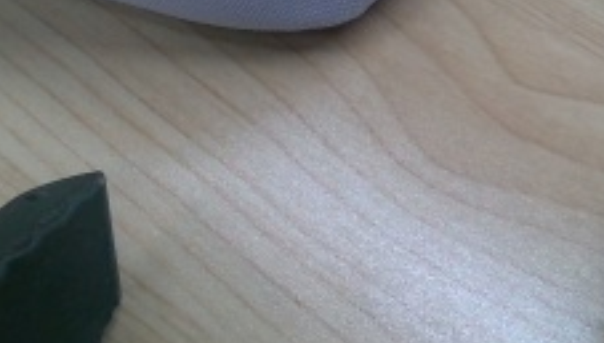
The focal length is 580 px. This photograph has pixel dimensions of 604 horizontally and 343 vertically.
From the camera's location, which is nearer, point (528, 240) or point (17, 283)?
point (17, 283)

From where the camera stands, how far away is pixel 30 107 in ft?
0.385

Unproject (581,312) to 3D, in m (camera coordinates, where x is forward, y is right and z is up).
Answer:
(0.092, 0.046, -0.023)

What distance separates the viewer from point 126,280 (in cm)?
10.1

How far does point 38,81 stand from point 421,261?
3.29 inches

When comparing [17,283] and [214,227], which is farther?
[214,227]

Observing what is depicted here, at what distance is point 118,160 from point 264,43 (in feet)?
0.122

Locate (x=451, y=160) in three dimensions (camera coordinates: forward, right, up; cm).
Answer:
(10.5, 2.8, 0.2)

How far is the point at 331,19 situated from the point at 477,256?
0.051 meters

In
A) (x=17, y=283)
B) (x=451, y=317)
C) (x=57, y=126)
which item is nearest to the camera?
(x=17, y=283)

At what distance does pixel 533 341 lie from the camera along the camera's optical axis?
91 mm

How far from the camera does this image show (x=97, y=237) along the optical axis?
3.13 inches

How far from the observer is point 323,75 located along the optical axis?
11.5 centimetres

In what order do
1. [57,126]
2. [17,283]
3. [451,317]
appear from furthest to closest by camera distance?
[57,126] → [451,317] → [17,283]

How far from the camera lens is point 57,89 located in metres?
0.119

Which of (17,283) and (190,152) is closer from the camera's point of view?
(17,283)

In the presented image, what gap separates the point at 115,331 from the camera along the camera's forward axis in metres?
0.097

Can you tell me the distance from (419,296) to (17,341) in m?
0.059

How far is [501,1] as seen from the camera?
0.394 feet

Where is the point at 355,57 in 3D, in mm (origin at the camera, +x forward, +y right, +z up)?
(117, 11, 23)

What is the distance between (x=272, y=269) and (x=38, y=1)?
8.1 cm

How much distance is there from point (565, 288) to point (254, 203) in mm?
55

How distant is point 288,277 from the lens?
9.9cm
